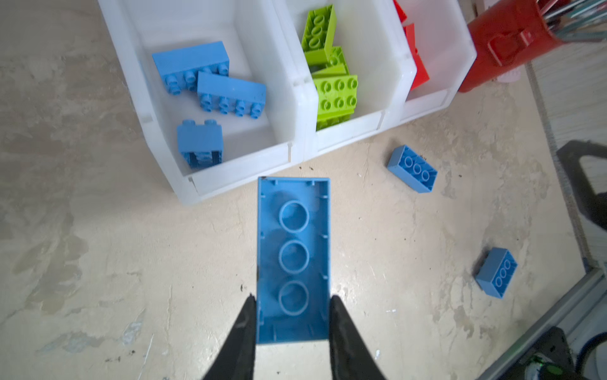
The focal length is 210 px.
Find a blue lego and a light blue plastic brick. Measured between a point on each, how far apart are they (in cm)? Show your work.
Blue lego: at (180, 64), depth ≈ 19.1 cm
Light blue plastic brick: at (294, 212), depth ≈ 9.2 cm
Offset across the image ≈ 15.1 cm
Depth offset = 19.1 − 9.2 = 9.9 cm
Total distance = √(offset across the image² + depth offset²) = √(15.1² + 9.9²) = 18.1 cm
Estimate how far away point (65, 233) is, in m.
0.180
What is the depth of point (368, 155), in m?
0.287
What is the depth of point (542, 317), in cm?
36.8
